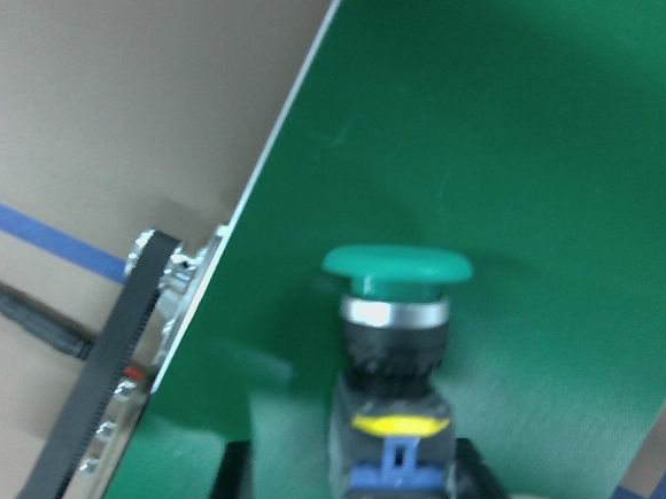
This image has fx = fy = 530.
Which vertical way does the arm shift, in its camera's picture, to aim straight at the green button? Use a full sentence.
=> Pointing the TCP at the green button means moving it in the image up.
